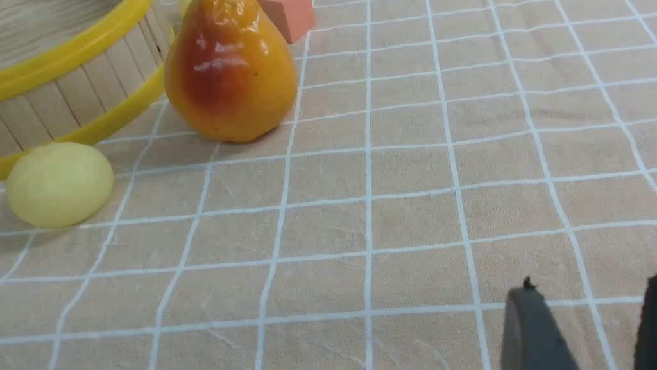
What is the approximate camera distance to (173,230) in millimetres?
328

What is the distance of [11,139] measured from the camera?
370mm

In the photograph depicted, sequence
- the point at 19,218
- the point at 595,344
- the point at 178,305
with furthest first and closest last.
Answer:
the point at 19,218 > the point at 178,305 > the point at 595,344

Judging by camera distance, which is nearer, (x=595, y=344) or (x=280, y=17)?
(x=595, y=344)

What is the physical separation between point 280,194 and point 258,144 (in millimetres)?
52

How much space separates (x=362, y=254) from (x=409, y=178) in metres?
0.06

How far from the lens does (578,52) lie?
0.38 metres

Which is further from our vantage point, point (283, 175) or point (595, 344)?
point (283, 175)

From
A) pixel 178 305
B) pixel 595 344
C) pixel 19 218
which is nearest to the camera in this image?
pixel 595 344

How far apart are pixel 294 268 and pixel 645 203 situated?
0.18 m

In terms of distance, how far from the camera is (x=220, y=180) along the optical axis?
1.155ft

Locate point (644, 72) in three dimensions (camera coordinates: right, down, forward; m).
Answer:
(0.196, -0.070, 0.354)

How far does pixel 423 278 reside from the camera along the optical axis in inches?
10.70

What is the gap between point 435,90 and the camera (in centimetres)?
38.1

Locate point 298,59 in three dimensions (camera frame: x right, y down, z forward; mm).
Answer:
(-22, -94, 439)

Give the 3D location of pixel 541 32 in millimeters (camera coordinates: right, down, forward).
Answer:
(151, -108, 408)

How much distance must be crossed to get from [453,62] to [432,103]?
0.158 ft

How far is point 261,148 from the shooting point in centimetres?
36.8

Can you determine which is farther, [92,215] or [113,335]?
[92,215]

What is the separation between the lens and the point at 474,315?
9.94 inches

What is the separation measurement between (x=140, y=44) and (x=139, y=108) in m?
0.04

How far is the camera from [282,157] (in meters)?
0.36

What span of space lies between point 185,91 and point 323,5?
204 mm
